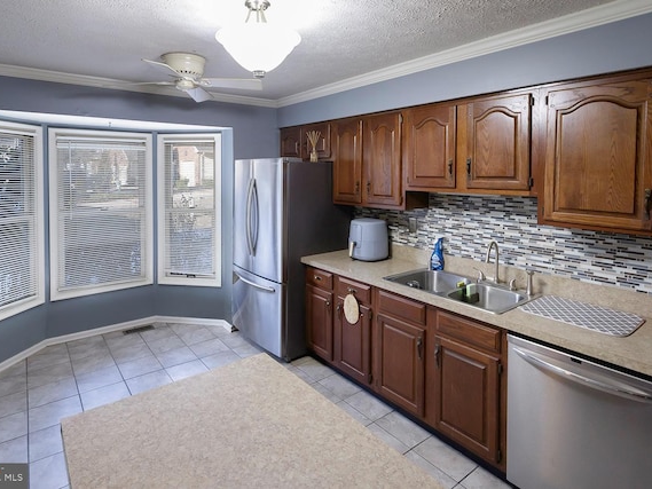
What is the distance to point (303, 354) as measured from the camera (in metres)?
3.72

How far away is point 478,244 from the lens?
300 centimetres

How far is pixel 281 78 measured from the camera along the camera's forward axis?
10.8 feet

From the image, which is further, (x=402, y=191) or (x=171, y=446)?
(x=402, y=191)

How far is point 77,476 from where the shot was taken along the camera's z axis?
1.00 m

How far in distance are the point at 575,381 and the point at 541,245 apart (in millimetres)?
988

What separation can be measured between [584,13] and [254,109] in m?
2.88

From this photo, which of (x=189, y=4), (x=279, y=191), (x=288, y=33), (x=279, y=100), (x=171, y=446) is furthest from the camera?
(x=279, y=100)

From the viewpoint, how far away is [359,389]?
320cm

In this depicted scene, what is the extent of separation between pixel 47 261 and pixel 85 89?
163 cm

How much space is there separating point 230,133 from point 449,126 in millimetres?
2237

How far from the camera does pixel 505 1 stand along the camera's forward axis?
195 centimetres

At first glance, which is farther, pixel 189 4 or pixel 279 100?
pixel 279 100

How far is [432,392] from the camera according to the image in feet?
8.50

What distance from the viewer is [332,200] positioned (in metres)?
3.75

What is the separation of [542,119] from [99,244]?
12.8ft

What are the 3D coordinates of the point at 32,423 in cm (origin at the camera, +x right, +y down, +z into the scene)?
(-188, 115, 271)

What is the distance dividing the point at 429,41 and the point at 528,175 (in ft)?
3.10

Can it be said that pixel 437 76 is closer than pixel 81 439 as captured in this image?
No

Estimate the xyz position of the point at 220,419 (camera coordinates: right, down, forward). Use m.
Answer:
(-0.31, 0.51, 1.25)

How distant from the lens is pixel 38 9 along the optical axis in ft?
6.50

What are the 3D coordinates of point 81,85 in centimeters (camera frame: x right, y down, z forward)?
(-188, -122, 326)

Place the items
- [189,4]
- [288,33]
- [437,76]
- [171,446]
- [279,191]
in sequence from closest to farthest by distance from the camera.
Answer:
[171,446] < [288,33] < [189,4] < [437,76] < [279,191]
